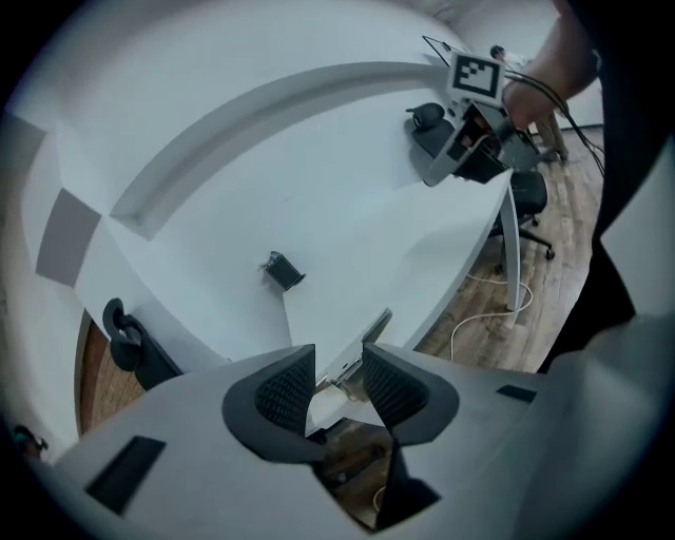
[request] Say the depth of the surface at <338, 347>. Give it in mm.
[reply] ~269mm
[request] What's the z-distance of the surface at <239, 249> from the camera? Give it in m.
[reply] ~0.682m
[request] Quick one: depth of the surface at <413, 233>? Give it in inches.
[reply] ~15.9in
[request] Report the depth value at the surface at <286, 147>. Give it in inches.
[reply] ~26.9in
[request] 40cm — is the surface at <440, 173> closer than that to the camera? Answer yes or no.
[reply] yes
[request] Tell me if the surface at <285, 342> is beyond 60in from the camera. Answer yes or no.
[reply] no
